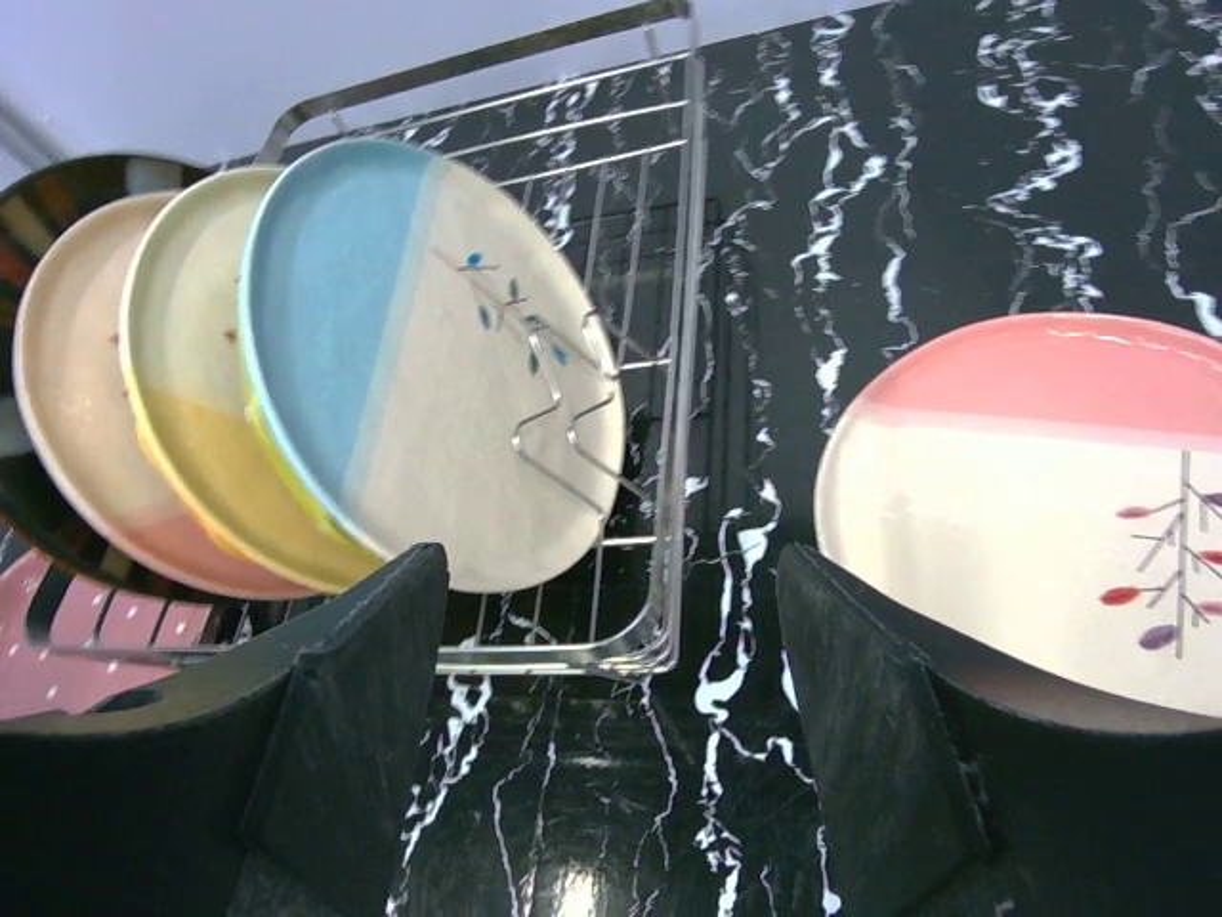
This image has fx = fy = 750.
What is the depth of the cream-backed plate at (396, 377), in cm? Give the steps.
Real span ~ 20.1 cm
Edge pixels: (319, 149), (536, 583)
Span in pixels = sqrt((536 - 319)**2 + (583 - 149)**2) = 485 px
Depth = focal length * real span / span in pixels = 750 * 20.1 / 485 = 31.1 cm
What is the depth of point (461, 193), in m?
0.366
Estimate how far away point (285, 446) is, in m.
0.259
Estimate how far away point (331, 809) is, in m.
0.089
